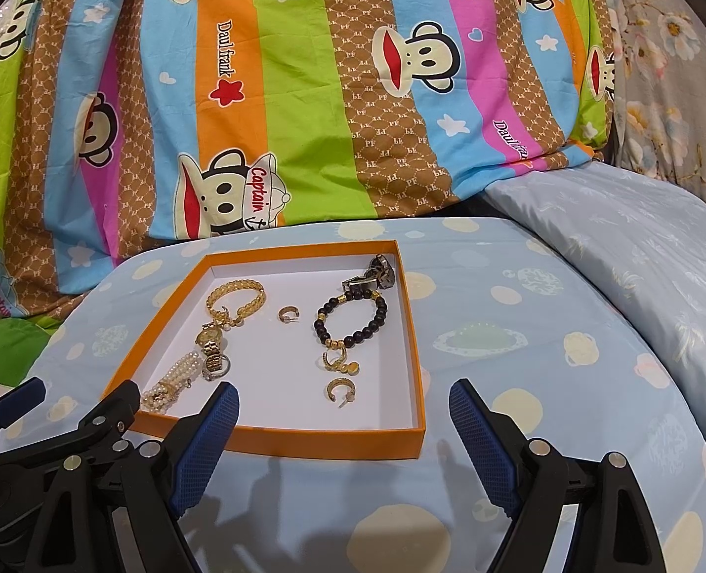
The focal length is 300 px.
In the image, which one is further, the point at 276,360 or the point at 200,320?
the point at 200,320

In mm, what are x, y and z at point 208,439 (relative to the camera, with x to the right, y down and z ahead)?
(-45, 48, 80)

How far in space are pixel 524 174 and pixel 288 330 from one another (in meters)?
0.511

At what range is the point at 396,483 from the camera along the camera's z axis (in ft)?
0.431

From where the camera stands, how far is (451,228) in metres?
0.388

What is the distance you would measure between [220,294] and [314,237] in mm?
149

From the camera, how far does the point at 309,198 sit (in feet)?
1.666

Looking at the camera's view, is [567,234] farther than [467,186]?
No

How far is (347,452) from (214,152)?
20.65 inches

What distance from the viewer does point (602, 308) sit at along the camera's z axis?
225mm

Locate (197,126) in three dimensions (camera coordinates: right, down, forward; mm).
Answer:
(-280, -300, 452)

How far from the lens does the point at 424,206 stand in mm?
483

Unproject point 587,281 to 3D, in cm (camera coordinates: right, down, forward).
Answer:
(26.0, -1.1, 26.6)

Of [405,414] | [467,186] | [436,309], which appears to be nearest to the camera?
[405,414]

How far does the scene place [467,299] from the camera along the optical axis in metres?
0.257

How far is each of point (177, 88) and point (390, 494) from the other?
2.209 ft

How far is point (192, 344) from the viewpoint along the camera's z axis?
23.3 cm

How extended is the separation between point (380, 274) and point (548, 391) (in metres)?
0.176

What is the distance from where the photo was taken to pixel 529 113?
0.539 metres

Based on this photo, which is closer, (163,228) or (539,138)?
(163,228)

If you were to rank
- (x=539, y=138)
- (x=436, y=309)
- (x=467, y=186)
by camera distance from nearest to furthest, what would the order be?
(x=436, y=309), (x=467, y=186), (x=539, y=138)

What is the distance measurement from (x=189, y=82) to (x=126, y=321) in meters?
0.469

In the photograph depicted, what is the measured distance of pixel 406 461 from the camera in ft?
0.466
